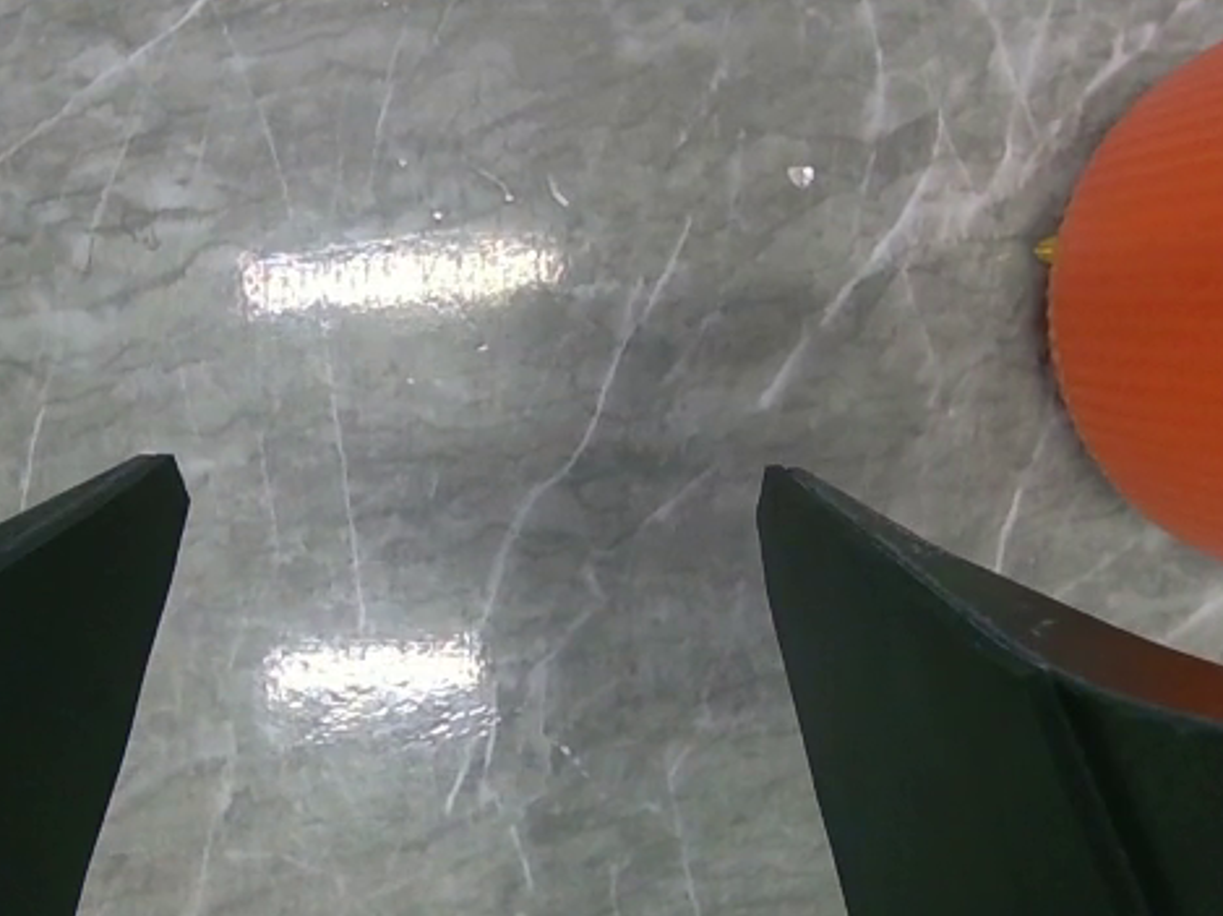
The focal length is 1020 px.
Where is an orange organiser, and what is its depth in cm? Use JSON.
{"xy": [1198, 280], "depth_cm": 20.7}
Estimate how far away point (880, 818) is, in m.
0.102
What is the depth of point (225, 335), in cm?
29.5
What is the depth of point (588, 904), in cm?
30.0
